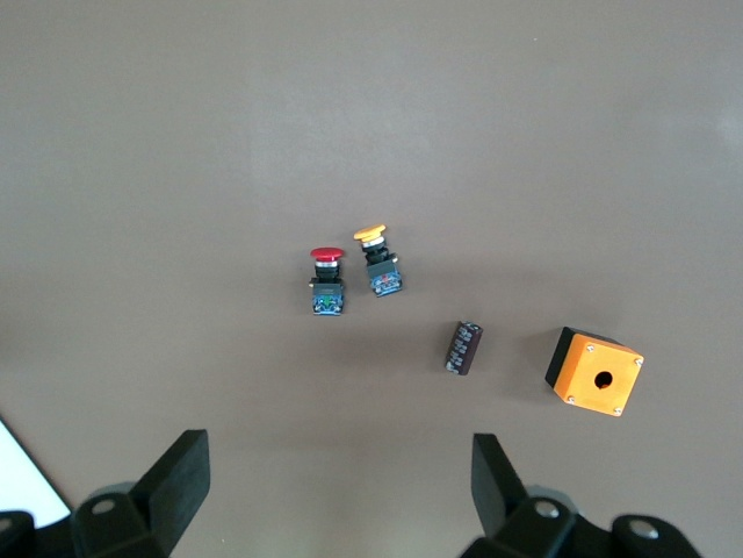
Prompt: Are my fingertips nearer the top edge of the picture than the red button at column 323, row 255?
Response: no

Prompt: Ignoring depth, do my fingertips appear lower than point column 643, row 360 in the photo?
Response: yes

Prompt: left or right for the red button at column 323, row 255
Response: left

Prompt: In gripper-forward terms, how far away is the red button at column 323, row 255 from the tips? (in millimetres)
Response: approximately 364 millimetres

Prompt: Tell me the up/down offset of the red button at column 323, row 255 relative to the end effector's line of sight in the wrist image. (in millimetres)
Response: up by 48 millimetres

